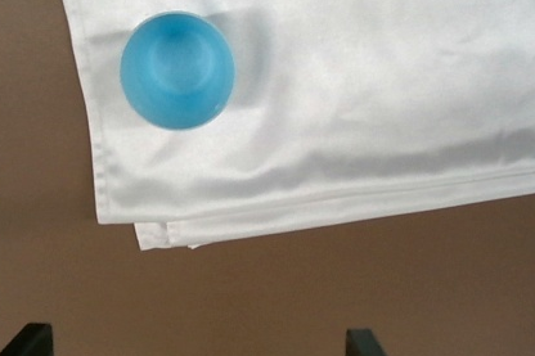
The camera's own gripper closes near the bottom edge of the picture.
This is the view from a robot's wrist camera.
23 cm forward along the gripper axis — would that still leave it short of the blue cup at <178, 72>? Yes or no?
no
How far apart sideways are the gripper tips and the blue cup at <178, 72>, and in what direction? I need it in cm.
left by 2.4
